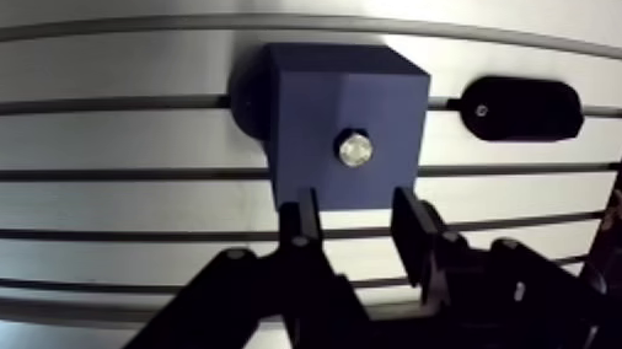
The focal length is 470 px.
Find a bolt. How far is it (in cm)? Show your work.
Position in the image: (354, 145)
Edge pixels: (338, 148), (373, 148)
Size in the image = 373 - 338 = 35 px
Real size ≈ 1.7 cm
Distance from the camera = focal length * real size / size in the image = 470 * 1.7 / 35 = 22.8 cm
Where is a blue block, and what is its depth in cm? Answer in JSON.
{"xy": [343, 86], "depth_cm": 21.7}
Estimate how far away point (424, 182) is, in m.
0.325
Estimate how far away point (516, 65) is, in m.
0.291
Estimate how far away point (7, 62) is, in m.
0.263
